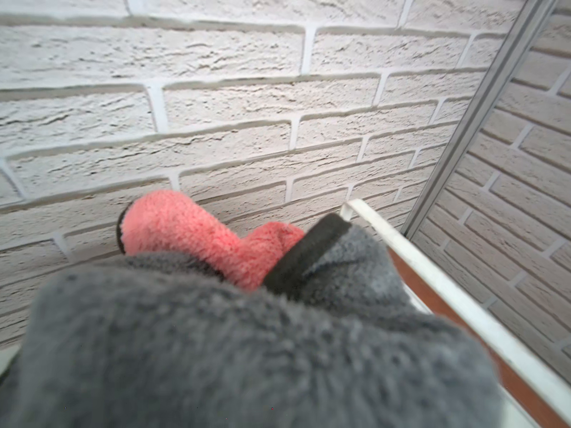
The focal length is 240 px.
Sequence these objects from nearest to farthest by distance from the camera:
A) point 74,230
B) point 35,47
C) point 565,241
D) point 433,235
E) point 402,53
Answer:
point 35,47 → point 74,230 → point 402,53 → point 565,241 → point 433,235

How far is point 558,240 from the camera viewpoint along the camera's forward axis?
453mm

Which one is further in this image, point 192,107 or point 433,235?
point 433,235

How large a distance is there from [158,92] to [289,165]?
0.18 m

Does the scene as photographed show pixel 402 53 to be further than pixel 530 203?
No

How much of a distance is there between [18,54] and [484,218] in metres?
0.75

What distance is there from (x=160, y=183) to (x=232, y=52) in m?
0.16

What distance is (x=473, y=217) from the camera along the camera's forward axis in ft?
1.85

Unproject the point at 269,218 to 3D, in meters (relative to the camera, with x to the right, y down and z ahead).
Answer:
(-0.028, 0.008, 0.411)

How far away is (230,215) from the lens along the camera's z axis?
371mm

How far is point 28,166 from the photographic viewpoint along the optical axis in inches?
8.57

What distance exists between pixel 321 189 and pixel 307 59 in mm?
196

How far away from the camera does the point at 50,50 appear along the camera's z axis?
18.5cm

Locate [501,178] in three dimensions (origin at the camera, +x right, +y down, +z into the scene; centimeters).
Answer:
(44.0, -6.8, 49.9)

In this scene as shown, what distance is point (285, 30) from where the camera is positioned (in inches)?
9.94

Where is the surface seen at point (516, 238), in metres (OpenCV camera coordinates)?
(0.478, 0.048, 0.505)

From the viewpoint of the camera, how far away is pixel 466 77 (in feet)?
1.40

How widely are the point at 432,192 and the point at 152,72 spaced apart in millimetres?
618

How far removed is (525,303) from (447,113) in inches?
16.49

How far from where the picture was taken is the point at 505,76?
436 mm

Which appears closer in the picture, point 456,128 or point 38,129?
point 38,129

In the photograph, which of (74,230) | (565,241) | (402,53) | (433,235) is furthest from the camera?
(433,235)

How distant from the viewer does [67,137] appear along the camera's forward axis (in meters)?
0.22
